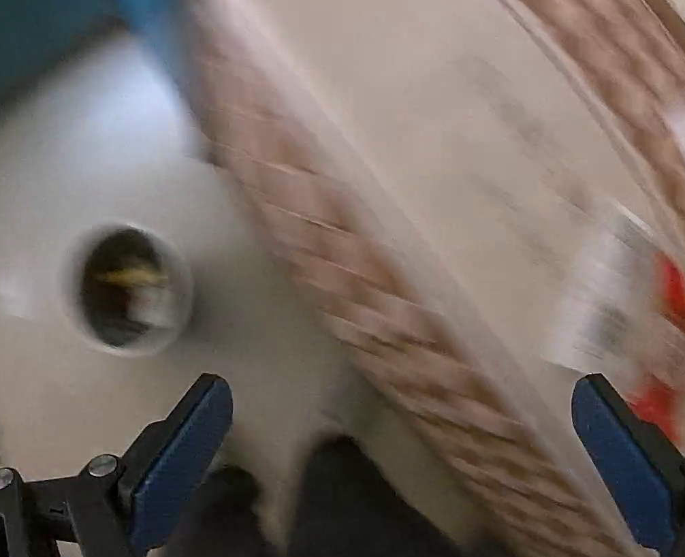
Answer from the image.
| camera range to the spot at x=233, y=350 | 967 mm. |
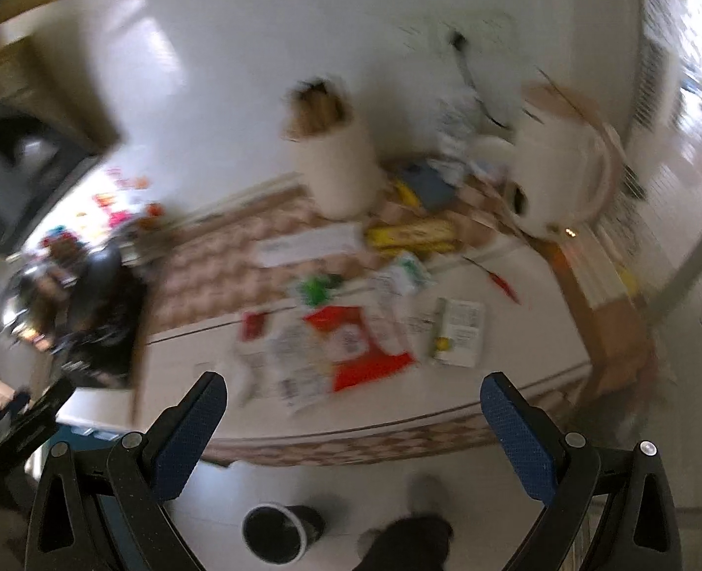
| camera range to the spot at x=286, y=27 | 396 mm. |
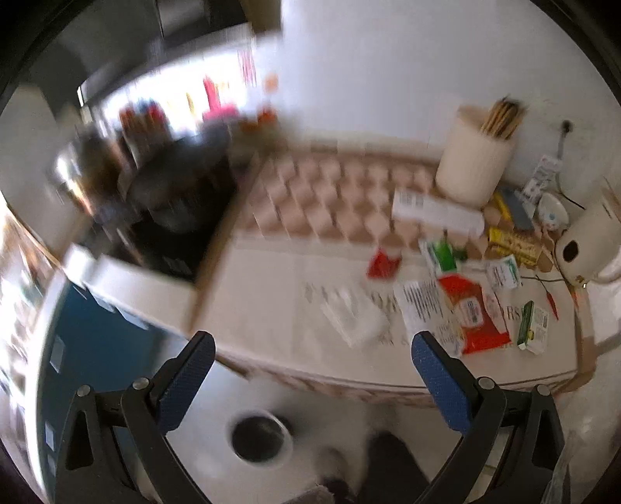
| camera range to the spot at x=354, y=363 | 323 mm. |
